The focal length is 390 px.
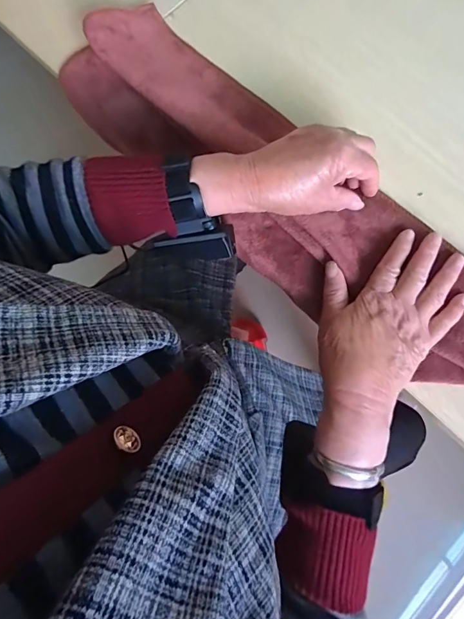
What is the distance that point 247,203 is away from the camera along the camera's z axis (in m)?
0.305

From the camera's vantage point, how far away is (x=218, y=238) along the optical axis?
13.17 inches

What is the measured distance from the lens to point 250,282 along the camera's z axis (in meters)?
1.117

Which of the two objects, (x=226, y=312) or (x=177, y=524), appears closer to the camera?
(x=177, y=524)

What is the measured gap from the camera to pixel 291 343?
1.115 metres

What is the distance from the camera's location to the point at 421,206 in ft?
1.184

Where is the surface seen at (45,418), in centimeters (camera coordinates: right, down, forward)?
(-9.0, 5.1, 20.6)

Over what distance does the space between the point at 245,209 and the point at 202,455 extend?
0.191 meters

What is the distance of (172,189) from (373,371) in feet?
0.694

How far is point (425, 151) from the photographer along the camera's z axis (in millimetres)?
374

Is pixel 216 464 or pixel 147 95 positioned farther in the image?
pixel 147 95

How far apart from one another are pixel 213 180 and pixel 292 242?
10.4 centimetres

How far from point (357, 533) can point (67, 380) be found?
228 mm

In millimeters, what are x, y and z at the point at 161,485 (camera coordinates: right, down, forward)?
(-30, 77, 187)

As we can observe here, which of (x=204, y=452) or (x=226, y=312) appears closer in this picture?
(x=204, y=452)

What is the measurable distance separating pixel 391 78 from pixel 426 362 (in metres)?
0.306

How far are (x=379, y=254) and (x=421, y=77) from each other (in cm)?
21.9

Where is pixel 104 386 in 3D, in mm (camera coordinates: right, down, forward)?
(-69, 40, 230)

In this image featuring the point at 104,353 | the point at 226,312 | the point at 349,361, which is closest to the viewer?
the point at 104,353

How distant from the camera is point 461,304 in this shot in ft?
1.050

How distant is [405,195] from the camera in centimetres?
36.5

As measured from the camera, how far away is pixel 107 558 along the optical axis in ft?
0.526

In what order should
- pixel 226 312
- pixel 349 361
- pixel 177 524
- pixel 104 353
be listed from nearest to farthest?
pixel 177 524 < pixel 104 353 < pixel 349 361 < pixel 226 312
